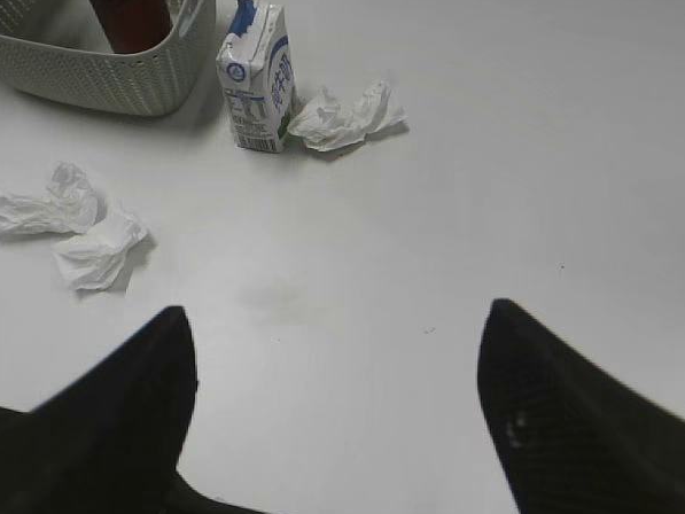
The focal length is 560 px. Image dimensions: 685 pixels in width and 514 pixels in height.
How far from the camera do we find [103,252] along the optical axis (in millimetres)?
418

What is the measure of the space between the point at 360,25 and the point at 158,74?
0.209m

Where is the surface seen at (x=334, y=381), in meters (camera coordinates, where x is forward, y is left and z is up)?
(0.406, 0.006, -0.088)

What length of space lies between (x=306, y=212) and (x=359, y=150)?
7.4cm

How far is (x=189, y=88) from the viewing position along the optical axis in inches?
19.22

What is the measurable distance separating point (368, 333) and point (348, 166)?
0.145 m

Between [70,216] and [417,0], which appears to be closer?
[70,216]

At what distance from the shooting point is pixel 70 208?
0.433 meters

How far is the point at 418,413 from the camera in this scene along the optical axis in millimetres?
397

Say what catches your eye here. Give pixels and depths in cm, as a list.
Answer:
- carton (256, 82): 39.5 cm
- basket (102, 75): 42.2 cm

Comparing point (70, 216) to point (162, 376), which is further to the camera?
point (70, 216)

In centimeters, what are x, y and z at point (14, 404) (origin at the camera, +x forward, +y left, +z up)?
(39.8, 22.6, -10.1)

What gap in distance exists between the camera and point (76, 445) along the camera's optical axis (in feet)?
0.239

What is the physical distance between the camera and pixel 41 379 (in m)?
0.405

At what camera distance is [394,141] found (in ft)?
1.593

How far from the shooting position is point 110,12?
0.425 meters

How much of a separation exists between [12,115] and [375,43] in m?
0.332

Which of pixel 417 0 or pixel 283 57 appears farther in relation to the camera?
pixel 417 0
